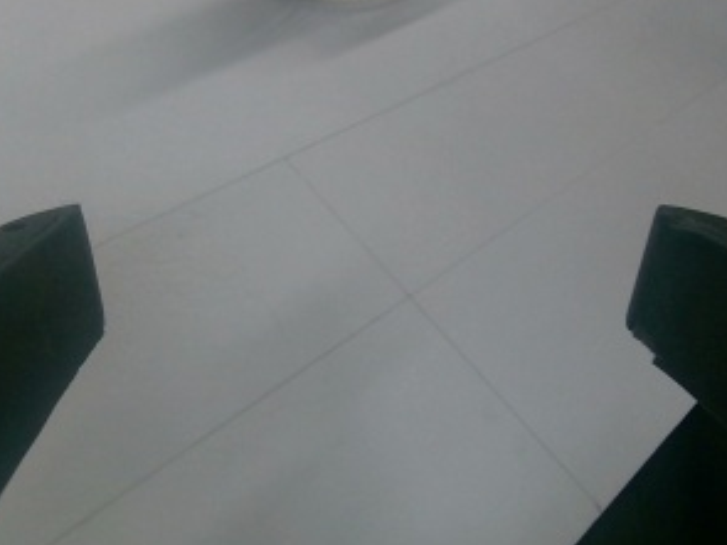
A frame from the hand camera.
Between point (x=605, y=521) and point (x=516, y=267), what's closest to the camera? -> point (x=605, y=521)
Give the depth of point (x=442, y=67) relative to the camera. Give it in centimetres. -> 32.0 centimeters
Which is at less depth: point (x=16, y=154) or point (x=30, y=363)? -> point (x=30, y=363)
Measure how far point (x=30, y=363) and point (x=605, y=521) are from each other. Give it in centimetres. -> 20.0 centimeters
